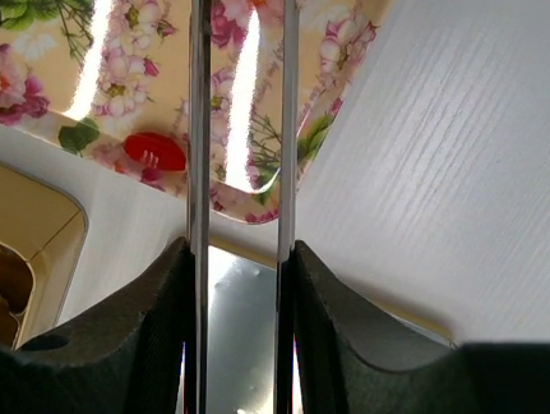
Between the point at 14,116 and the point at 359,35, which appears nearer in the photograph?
the point at 359,35

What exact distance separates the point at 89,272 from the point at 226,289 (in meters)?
0.09

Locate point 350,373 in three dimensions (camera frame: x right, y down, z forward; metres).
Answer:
(0.009, 0.021, 0.063)

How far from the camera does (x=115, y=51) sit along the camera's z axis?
0.24 m

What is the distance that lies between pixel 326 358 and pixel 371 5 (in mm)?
174

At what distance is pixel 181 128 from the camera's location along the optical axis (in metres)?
0.25

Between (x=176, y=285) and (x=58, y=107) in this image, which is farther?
(x=58, y=107)

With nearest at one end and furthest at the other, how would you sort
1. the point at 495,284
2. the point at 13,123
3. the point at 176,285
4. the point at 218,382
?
the point at 176,285 < the point at 13,123 < the point at 495,284 < the point at 218,382

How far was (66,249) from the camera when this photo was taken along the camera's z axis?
27.3 cm

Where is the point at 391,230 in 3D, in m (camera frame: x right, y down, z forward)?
(0.062, 0.012, 0.271)

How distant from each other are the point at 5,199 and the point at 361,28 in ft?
0.65

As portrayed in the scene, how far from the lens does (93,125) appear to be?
25.9cm

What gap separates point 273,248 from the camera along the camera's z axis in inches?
11.20

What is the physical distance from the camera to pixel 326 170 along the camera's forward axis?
259 millimetres

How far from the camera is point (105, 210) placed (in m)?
0.29

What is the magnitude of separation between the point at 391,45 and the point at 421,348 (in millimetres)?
182

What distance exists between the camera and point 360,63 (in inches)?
8.54

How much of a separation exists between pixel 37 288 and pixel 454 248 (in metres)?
0.22

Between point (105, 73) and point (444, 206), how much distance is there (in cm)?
18.6

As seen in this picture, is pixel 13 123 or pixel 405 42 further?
pixel 13 123

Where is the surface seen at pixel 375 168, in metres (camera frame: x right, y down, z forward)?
(0.051, -0.020, 0.256)

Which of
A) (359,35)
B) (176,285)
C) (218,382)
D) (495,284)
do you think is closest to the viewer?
(176,285)

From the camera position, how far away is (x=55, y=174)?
27.8 centimetres
